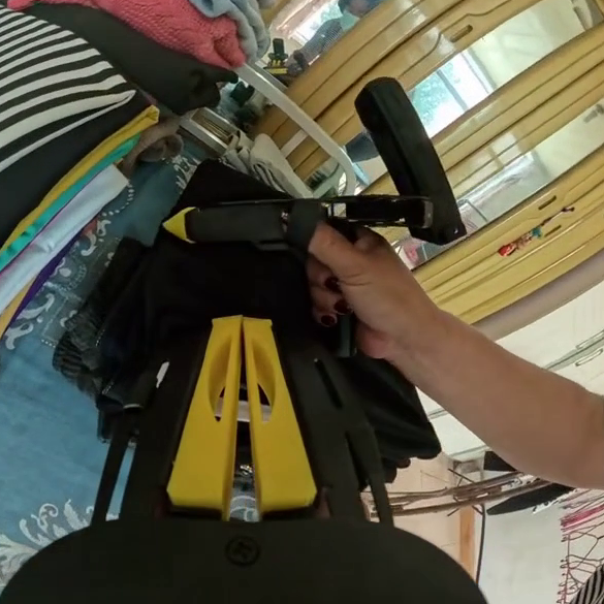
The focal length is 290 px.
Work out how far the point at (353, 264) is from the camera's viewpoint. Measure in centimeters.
The estimated depth of the point at (353, 264) from the camera is 16.3 centimeters.
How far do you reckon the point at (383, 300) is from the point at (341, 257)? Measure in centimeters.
Going straight from the point at (383, 300) to the point at (341, 257) covers 3.7 centimeters.
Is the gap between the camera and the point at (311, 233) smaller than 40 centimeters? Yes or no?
yes
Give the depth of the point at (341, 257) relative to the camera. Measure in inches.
The camera is separated from the point at (341, 257) by 6.3 inches.
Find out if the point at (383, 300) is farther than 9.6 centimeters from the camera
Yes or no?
yes
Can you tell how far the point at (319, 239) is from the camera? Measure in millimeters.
In camera coordinates, the point at (319, 239) has a depth of 158 millimeters.
